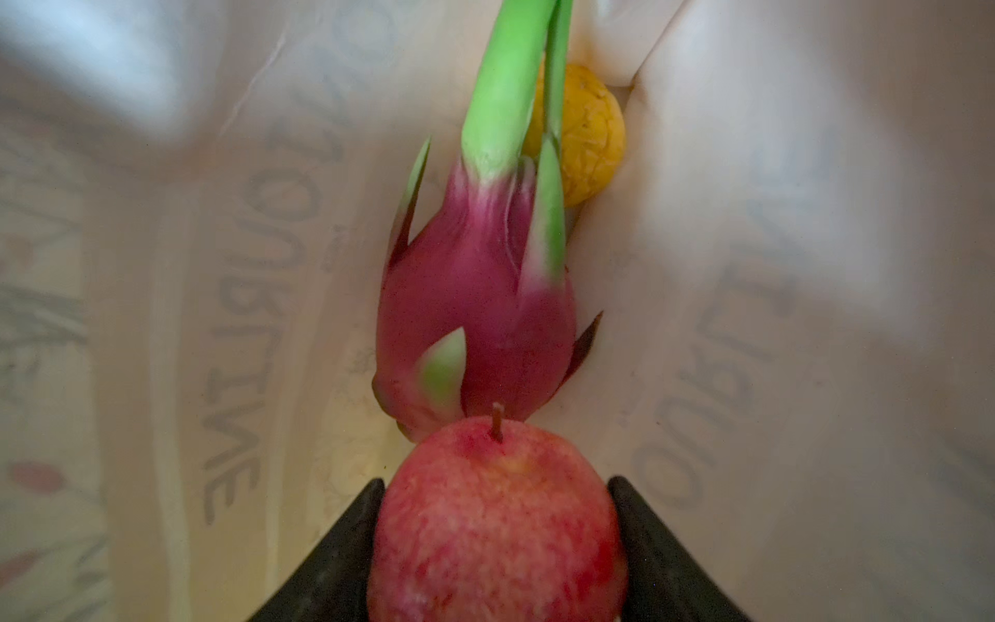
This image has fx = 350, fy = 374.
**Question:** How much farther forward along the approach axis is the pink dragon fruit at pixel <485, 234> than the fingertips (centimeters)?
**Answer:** 5.8 centimeters

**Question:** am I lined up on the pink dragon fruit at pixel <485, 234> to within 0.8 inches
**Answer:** no

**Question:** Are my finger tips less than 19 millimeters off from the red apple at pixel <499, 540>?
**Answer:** no

